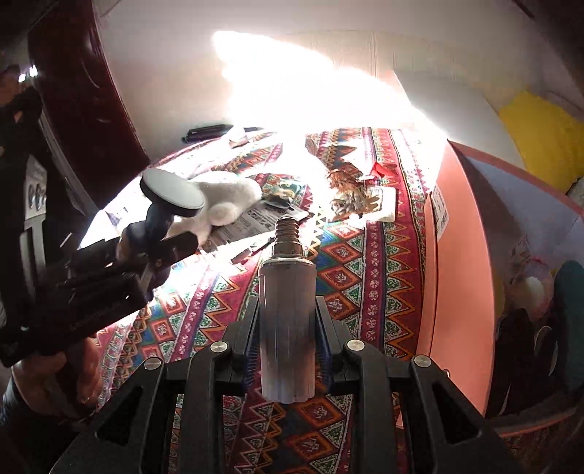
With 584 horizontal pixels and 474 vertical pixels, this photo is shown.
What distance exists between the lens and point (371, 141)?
46.7 centimetres

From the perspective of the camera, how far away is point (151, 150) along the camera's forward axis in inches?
34.11

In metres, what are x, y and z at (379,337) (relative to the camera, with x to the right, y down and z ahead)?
(0.094, 0.092, 0.201)

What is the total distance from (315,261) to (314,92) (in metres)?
0.587

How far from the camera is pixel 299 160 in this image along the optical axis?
0.454 m

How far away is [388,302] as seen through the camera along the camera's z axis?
0.732ft

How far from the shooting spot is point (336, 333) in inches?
3.49

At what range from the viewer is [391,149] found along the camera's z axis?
431 mm

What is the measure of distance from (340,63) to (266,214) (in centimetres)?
53.8

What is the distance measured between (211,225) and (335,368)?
31.2 cm

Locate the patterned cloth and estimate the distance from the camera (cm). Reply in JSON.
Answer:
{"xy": [343, 263], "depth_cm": 26.9}

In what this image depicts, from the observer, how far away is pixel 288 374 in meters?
0.097

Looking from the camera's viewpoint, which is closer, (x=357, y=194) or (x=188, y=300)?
(x=188, y=300)

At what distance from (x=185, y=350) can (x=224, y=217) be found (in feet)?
0.661

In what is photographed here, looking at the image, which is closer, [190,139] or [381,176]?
[381,176]

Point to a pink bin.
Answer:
(464, 276)

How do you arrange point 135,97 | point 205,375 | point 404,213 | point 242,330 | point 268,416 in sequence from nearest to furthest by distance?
point 205,375 < point 242,330 < point 268,416 < point 404,213 < point 135,97

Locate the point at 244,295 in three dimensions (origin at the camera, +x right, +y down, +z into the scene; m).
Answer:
(-0.051, 0.059, 0.265)

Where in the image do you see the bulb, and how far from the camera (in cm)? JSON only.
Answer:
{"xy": [287, 321], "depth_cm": 10.1}

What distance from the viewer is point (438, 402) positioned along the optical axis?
4.9 cm
